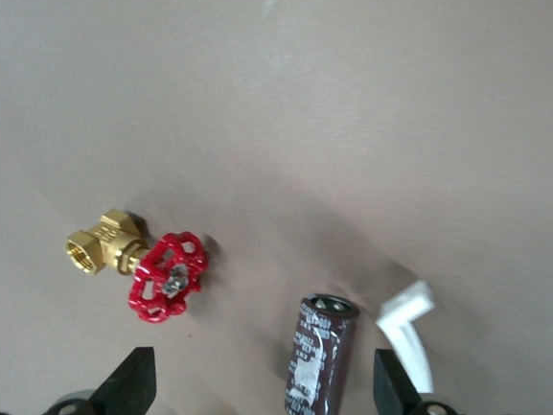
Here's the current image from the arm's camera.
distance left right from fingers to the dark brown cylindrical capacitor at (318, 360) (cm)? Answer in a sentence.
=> Taken left-right from the claw, the dark brown cylindrical capacitor at (318, 360) is located 2.5 cm right.
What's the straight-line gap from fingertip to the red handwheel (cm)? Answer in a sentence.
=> The distance separating the red handwheel from the fingertips is 7.6 cm.
